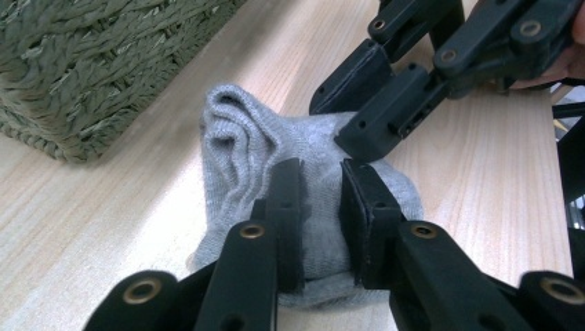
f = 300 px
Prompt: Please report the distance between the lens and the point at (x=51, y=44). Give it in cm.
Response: 7.6

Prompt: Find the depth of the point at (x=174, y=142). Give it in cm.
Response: 12.1

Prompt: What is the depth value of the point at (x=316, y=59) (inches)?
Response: 6.4

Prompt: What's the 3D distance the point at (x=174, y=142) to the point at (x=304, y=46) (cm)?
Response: 9.1

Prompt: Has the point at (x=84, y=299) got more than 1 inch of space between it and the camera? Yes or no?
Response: yes

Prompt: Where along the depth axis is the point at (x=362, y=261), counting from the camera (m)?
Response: 0.074

